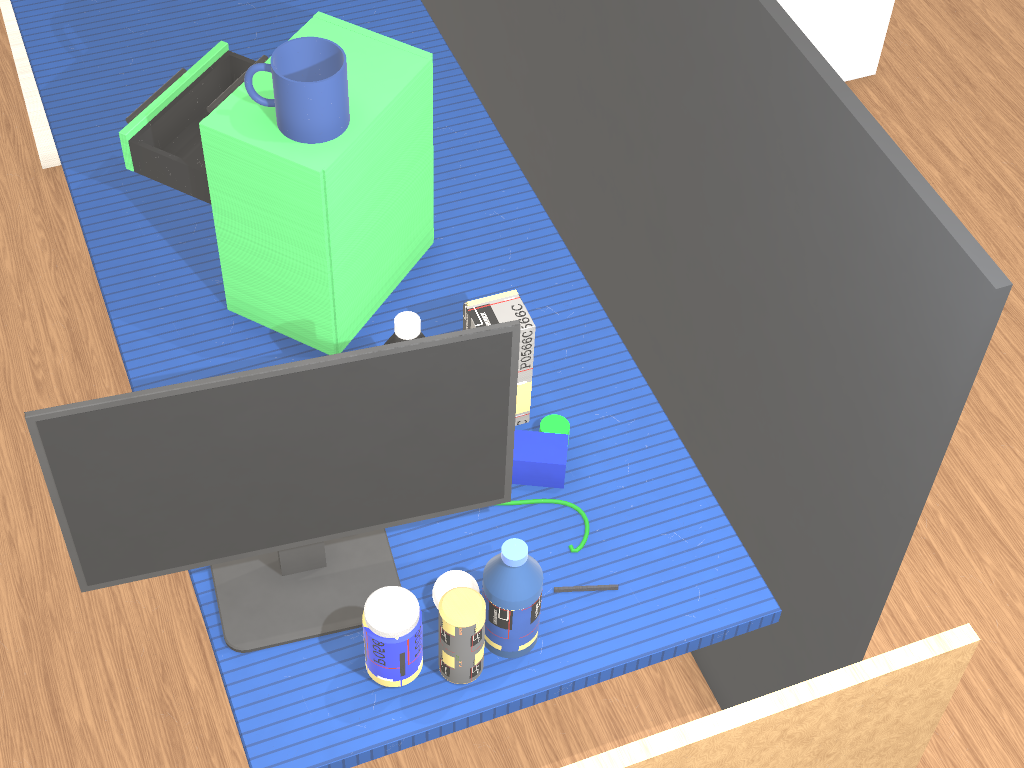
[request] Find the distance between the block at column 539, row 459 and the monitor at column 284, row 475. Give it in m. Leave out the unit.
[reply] 0.38
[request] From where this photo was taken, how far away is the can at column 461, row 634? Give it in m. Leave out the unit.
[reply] 1.73
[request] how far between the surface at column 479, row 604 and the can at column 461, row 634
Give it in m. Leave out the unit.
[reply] 0.04
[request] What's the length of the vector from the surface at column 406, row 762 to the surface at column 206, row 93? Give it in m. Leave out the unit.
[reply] 1.11
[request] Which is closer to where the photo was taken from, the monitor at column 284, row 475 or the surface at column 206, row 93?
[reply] monitor at column 284, row 475
